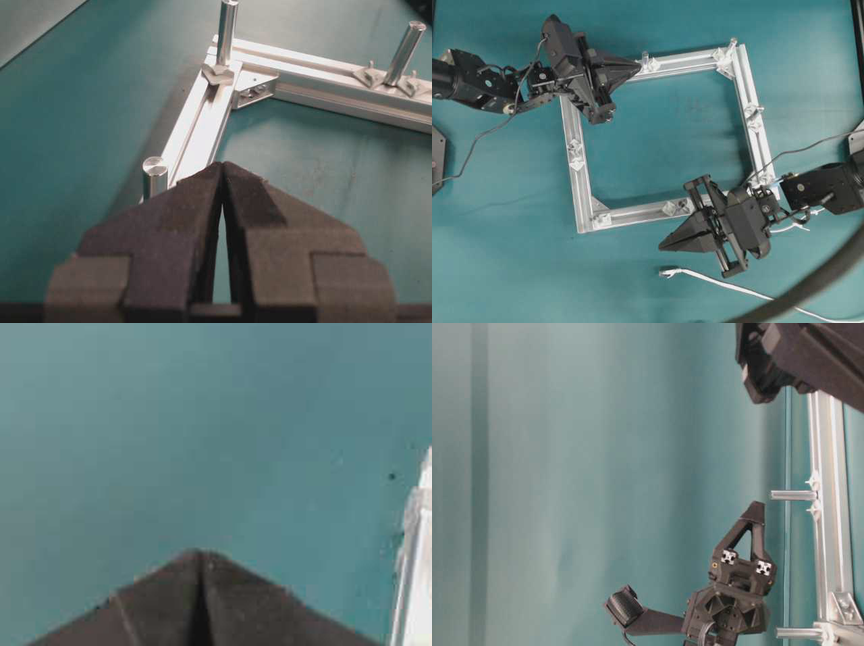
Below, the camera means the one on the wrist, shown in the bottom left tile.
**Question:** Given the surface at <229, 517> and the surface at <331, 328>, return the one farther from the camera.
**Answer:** surface at <331, 328>

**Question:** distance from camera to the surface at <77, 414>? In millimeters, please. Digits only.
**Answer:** 355

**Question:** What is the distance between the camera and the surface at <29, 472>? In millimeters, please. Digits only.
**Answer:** 331

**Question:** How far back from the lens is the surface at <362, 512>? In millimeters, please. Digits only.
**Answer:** 340

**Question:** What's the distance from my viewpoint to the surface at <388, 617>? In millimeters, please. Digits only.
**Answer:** 307

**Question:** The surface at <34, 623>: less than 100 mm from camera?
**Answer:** no

